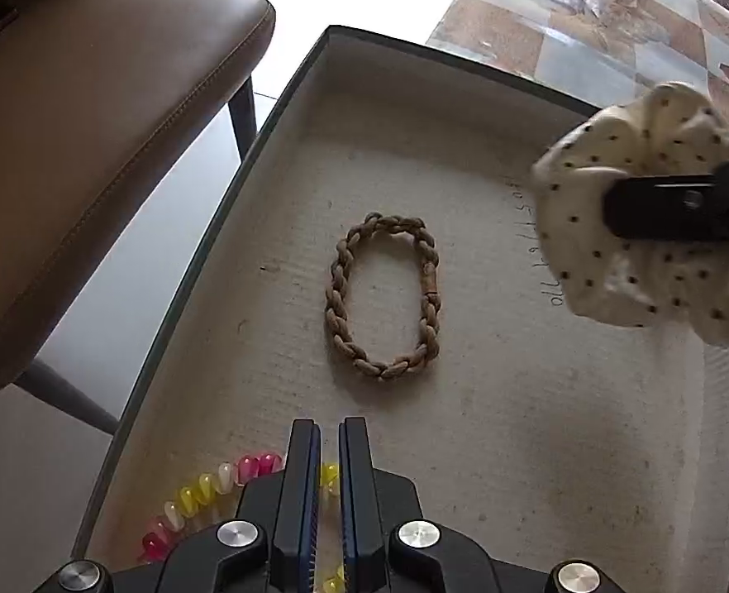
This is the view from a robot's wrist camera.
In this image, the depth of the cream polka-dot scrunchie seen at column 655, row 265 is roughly 13.7cm.
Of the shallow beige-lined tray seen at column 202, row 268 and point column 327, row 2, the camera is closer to the shallow beige-lined tray seen at column 202, row 268.
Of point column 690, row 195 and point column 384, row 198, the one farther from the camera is point column 384, row 198.
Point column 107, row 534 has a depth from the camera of 12.1cm.
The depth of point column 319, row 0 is 116.7cm.
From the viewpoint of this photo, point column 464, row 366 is 17.7cm away.
